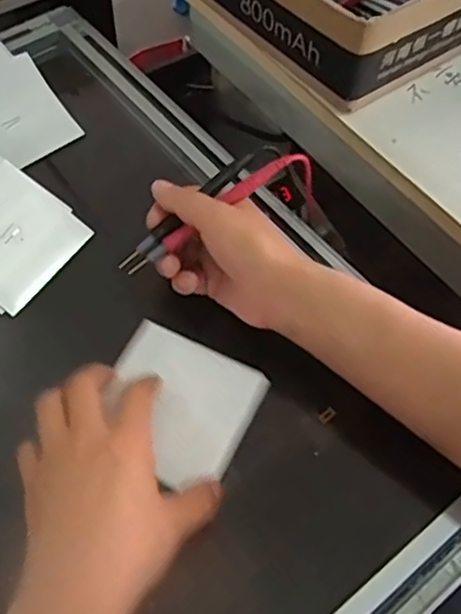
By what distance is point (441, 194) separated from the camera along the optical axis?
1.400ft

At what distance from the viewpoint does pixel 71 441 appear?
1.114 feet

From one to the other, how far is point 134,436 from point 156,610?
0.402m

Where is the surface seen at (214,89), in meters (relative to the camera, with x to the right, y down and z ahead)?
(-0.020, -0.260, 0.735)

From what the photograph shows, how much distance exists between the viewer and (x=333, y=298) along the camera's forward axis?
0.370 m

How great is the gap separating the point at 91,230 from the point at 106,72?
0.638 feet

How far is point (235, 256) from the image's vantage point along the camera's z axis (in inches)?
15.22

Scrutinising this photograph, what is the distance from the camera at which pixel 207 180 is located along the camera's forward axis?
1.705 ft

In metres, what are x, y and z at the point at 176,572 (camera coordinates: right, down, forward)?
(-0.059, 0.275, 0.680)

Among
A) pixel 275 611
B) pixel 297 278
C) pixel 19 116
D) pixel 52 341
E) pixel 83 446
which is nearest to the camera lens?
pixel 83 446

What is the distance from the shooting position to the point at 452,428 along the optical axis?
355 millimetres

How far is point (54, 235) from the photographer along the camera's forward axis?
18.13 inches

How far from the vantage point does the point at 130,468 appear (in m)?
0.319

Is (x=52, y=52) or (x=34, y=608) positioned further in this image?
(x=52, y=52)

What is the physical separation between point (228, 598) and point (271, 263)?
1.467ft

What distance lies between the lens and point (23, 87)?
1.762ft

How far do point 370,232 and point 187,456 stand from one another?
322mm

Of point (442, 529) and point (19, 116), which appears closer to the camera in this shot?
point (442, 529)

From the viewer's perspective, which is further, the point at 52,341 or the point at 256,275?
the point at 52,341

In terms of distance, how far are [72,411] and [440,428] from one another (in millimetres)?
201

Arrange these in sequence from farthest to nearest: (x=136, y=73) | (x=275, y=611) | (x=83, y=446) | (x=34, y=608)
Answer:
(x=275, y=611), (x=136, y=73), (x=83, y=446), (x=34, y=608)

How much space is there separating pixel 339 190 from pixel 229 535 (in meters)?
0.384

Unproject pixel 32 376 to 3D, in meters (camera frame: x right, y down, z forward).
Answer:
(-0.142, 0.050, 0.445)
